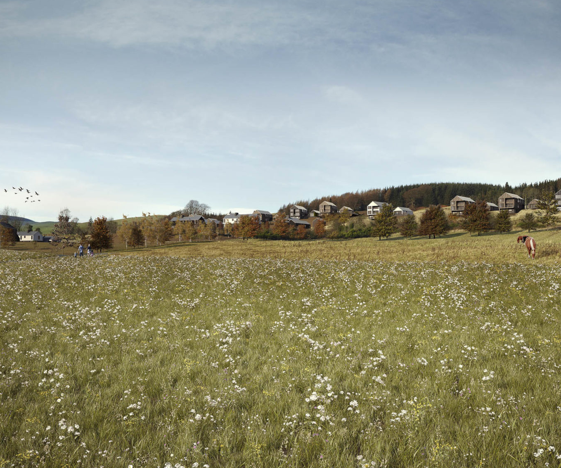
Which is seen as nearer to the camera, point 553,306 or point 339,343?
point 339,343

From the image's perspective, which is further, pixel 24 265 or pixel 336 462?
pixel 24 265

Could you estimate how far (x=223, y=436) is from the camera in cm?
618

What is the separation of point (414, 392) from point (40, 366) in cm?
961

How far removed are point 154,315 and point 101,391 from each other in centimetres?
734

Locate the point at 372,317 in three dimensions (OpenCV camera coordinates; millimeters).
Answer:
(3673, 3308, 13904)

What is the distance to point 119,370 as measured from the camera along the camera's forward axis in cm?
966

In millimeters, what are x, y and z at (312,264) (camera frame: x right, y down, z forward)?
(3154, 3012, 34059)

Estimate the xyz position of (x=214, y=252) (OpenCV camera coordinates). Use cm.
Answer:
(-1357, 389, 7432)

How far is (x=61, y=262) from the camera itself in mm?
40277

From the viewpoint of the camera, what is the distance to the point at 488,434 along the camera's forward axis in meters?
5.89

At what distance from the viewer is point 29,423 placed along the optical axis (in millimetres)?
6917

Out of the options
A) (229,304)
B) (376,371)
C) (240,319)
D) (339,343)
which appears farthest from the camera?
(229,304)

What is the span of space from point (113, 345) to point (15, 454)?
572 cm

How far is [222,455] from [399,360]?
17.9 feet

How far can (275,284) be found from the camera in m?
22.0

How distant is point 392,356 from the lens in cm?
973

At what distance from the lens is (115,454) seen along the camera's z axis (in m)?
5.88

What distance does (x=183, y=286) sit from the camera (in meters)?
22.0

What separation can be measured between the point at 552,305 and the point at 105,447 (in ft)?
55.9

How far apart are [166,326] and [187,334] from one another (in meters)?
1.53

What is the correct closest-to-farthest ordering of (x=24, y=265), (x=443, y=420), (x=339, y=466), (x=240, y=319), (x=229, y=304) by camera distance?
1. (x=339, y=466)
2. (x=443, y=420)
3. (x=240, y=319)
4. (x=229, y=304)
5. (x=24, y=265)

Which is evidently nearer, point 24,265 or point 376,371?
point 376,371
